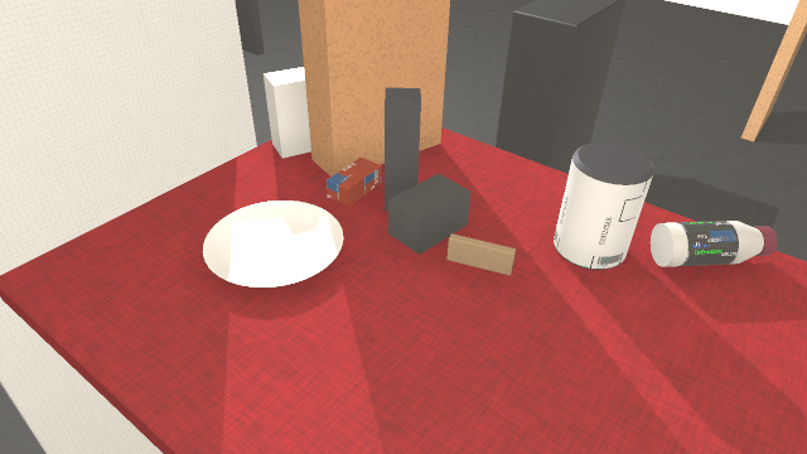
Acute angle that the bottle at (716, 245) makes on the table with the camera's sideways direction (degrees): 5°
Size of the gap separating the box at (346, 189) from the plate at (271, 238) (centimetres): 3.5 centimeters
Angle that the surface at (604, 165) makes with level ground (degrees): 0°
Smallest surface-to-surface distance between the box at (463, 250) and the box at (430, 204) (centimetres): 2.1 centimeters
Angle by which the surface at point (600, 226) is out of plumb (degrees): 0°
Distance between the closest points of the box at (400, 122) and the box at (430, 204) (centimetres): 0.8 centimeters
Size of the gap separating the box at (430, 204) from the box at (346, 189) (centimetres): 6.7 centimeters
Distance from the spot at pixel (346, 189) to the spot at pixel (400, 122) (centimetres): 10.7 centimeters
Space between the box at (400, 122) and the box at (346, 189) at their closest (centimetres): 2.1 centimeters
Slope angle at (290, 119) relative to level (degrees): 90°
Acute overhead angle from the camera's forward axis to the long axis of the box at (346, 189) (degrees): 34°
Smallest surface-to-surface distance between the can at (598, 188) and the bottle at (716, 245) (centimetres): 2.5 centimeters
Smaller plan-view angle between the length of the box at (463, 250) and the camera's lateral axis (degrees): 20°
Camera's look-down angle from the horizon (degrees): 38°
